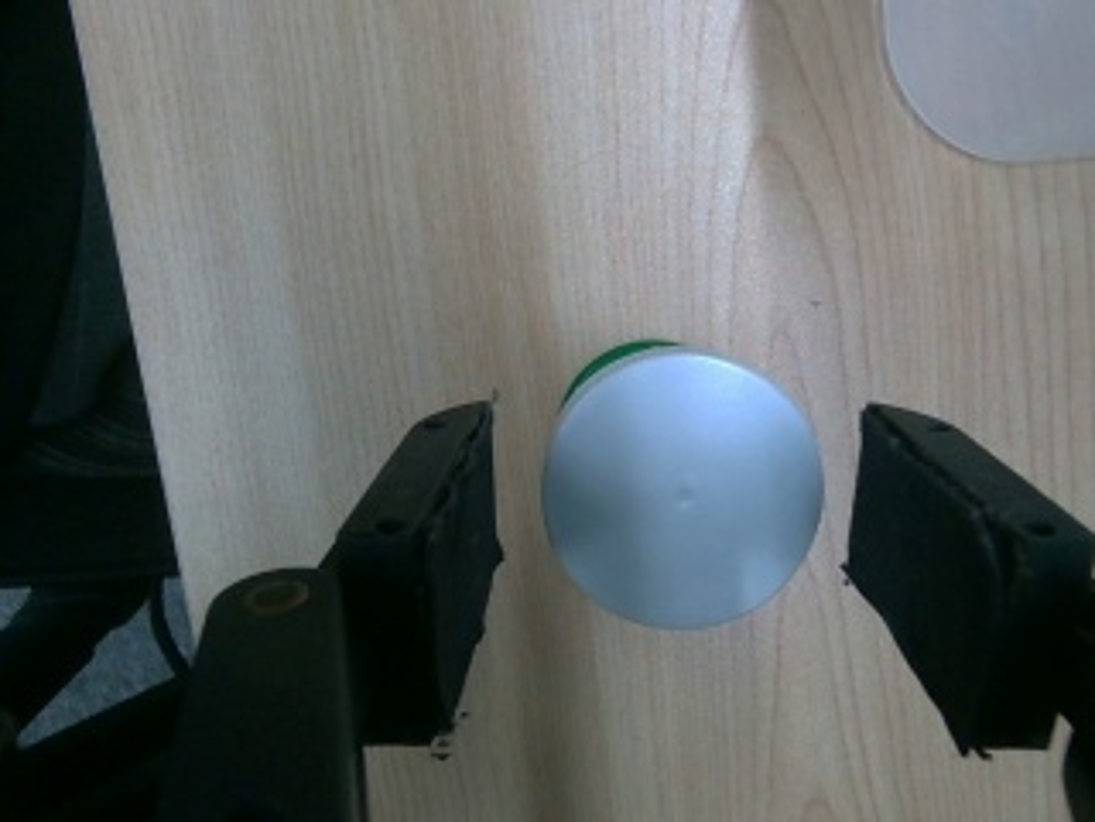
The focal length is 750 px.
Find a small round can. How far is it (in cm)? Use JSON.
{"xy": [686, 474], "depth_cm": 10.2}
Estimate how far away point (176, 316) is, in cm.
15.1
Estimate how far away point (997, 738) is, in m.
0.073
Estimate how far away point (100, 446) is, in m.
0.258
